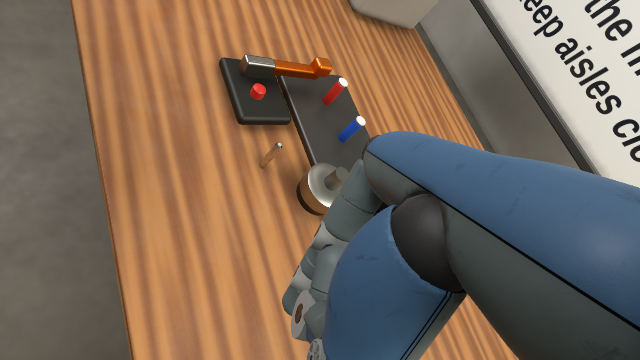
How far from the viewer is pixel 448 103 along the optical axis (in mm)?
1368

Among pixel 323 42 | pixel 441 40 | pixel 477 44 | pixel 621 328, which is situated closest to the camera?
pixel 621 328

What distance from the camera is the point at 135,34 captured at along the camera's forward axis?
0.66m

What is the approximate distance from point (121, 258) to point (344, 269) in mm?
471

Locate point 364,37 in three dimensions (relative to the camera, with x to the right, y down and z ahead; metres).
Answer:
(0.174, -0.557, 1.214)

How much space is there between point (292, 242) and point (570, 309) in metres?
0.59

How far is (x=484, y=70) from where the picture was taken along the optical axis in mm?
3284

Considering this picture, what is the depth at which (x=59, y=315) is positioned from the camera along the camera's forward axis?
3.115 ft

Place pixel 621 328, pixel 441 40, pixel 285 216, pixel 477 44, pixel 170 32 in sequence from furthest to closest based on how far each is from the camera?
pixel 441 40
pixel 477 44
pixel 170 32
pixel 285 216
pixel 621 328

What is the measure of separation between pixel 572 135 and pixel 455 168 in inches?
89.55

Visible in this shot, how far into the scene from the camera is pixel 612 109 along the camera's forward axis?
1727mm

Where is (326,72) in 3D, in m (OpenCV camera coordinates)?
(0.017, -0.282, 0.815)

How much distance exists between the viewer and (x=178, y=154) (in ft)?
1.94

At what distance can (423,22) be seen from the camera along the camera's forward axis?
3.76 metres

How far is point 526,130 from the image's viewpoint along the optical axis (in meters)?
3.05

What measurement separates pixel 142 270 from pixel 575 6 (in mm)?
2478

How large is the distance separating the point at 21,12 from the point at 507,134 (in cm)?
368.9

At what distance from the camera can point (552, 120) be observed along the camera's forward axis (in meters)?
1.89

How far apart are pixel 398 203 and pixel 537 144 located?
11.577 feet

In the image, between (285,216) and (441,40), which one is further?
(441,40)

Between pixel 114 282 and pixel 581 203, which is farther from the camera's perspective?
pixel 114 282

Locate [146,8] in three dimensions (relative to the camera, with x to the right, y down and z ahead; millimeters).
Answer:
(-393, -389, 703)

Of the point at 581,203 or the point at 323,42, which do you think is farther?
the point at 323,42
